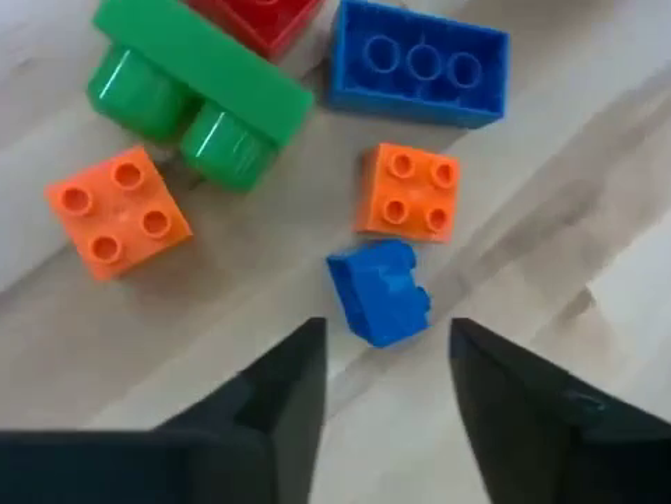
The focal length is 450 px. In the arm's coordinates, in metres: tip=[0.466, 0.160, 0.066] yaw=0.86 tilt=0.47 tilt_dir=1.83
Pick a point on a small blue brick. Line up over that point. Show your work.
Small blue brick: pixel (379, 291)
Where the gripper would land: (328, 311)
Error right in the image ≈ 0.011 m
Error up in the image ≈ 0.009 m
Image right, in the arm's axes = (cos(yaw), sin(yaw)) = (cos(0.86), sin(0.86)) = (0.652, 0.758)
Image up, in the arm's axes = (-sin(yaw), cos(yaw)) = (-0.758, 0.652)
Move = error right × image right + error up × image up = 0.011 × (0.652, 0.758) + 0.009 × (-0.758, 0.652) = (0.000, 0.014) m
Target = tip + move = (0.466, 0.160) + (0.000, 0.014) = (0.466, 0.174) m
Length of the move = √(0.000² + 0.014²) = 0.014 m
Lined up already (within 0.02 m)? 0.014 < 0.02, so yes
